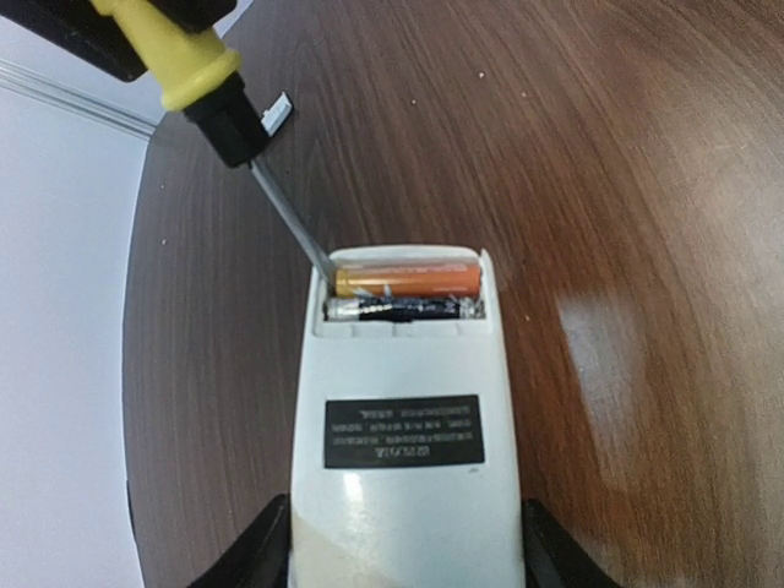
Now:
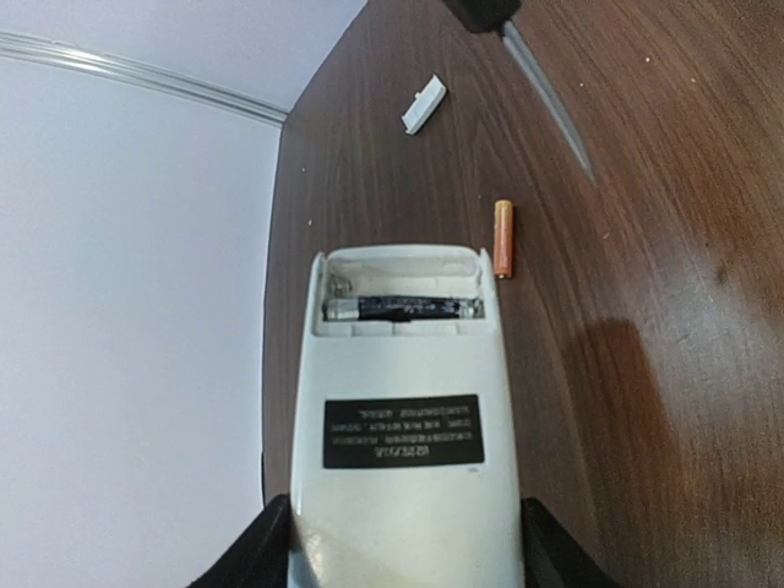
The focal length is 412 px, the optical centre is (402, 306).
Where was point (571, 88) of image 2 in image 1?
[403, 105]
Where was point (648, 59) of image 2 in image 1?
[482, 74]
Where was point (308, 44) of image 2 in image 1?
hidden
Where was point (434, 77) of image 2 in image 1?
[282, 95]
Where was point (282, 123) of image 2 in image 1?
[150, 136]
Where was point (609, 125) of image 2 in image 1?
[434, 142]
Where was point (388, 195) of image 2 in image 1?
[231, 215]
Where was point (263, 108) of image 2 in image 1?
[133, 120]
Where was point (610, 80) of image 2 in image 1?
[442, 96]
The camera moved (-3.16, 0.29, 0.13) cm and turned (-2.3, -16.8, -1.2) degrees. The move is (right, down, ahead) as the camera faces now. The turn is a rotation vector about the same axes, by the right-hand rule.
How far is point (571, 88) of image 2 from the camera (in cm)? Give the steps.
Match in image 1: (403, 105)
Lens distortion: too large to triangulate
Depth ≈ 20.0 cm
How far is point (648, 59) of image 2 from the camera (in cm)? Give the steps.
Match in image 1: (482, 74)
Lens distortion: too large to triangulate
Depth ≈ 15.9 cm
